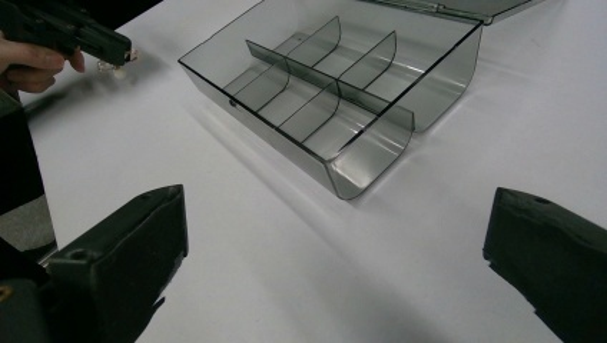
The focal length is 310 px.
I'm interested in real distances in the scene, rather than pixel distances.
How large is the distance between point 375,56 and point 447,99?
0.07m

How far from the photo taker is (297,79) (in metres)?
0.25

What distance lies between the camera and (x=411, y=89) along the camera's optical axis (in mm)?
155

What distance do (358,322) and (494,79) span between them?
17.3 centimetres

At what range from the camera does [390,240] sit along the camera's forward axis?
0.16 metres

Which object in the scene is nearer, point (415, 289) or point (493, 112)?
point (415, 289)

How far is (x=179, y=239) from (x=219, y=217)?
4.84 inches

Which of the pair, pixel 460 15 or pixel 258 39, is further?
pixel 258 39

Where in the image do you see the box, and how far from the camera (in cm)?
(337, 106), 22.2 cm

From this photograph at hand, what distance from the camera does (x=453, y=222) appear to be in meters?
0.16

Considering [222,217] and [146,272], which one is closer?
[146,272]

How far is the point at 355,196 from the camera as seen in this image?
0.582ft

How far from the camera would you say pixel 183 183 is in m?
0.23

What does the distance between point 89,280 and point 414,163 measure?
0.546 feet

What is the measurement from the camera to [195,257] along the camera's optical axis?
19.0cm

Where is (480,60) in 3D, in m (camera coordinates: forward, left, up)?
(0.215, -0.123, 0.077)

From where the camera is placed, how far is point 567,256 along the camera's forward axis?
6.4cm

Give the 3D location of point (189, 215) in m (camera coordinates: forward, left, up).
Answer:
(0.210, 0.077, -0.030)
